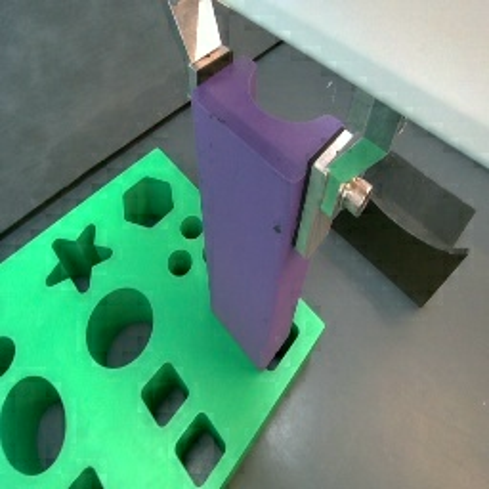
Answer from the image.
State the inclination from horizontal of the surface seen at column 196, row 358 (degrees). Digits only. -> 0
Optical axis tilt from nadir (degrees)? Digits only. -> 37
